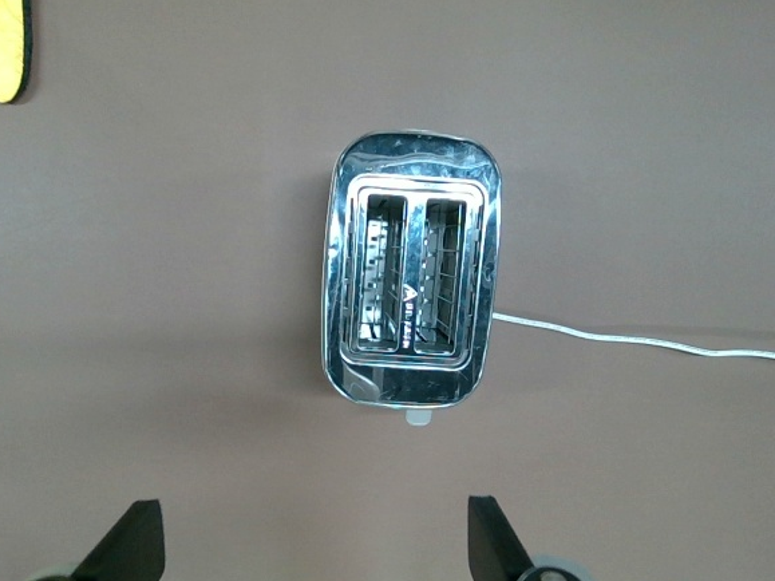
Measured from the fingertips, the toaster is 323 mm away.
